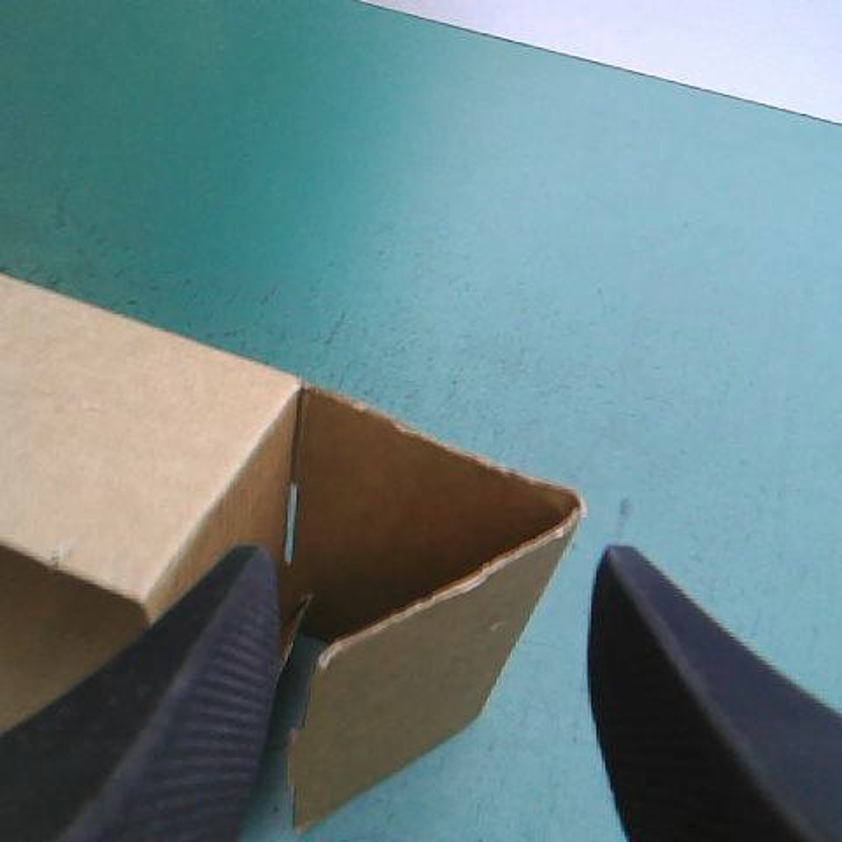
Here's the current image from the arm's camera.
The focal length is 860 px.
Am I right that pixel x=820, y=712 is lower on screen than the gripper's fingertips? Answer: Yes.
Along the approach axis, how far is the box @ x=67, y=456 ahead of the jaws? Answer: Around 13.4 cm forward.
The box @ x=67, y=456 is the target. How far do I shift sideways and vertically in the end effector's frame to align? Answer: Move the gripper 10.8 cm left and 4.1 cm down.
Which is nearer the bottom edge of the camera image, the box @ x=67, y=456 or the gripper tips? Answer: The gripper tips are nearer the bottom of the camera image than the box @ x=67, y=456.
